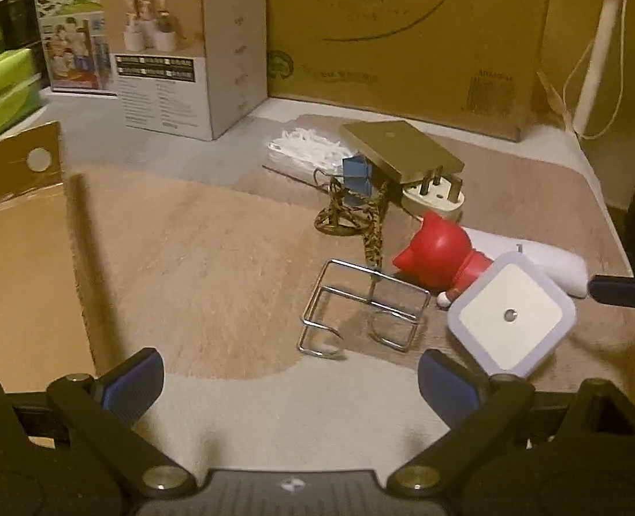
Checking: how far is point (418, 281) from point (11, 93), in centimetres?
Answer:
54.8 centimetres
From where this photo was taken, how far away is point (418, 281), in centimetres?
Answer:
29.8 centimetres
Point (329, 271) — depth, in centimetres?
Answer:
30.1 centimetres
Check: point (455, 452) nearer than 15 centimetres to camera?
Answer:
yep
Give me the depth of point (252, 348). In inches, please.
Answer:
9.8 inches
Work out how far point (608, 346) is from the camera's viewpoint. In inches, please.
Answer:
10.1 inches
